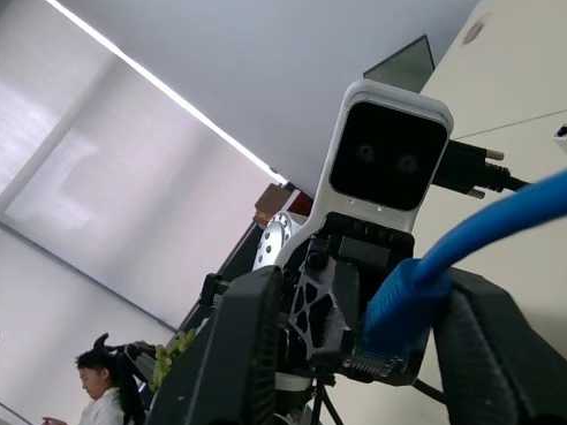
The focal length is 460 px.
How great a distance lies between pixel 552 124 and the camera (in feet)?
1.373

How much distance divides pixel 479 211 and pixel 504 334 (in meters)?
0.019

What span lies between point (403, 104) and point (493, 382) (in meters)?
0.127

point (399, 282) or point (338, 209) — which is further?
point (338, 209)

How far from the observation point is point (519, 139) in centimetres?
45.4

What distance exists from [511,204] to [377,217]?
124 mm

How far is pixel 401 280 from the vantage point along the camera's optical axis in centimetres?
8.4

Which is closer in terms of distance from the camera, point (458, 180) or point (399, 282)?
point (399, 282)

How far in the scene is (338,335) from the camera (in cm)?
10.9

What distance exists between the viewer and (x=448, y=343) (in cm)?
7.8

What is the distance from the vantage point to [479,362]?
66 mm

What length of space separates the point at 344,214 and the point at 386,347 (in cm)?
9.5

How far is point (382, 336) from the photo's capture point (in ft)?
0.313

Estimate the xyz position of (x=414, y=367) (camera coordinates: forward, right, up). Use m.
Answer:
(0.131, 0.039, -0.046)

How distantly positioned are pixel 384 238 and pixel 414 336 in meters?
0.089

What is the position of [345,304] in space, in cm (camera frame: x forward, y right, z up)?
(12.6, 1.7, -2.6)

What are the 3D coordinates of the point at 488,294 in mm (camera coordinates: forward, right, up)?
(74, 35, -14)

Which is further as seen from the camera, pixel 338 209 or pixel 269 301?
pixel 338 209

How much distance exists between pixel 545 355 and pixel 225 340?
0.155 feet

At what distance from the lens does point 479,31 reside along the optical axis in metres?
0.734

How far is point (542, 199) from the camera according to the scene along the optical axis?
59 mm
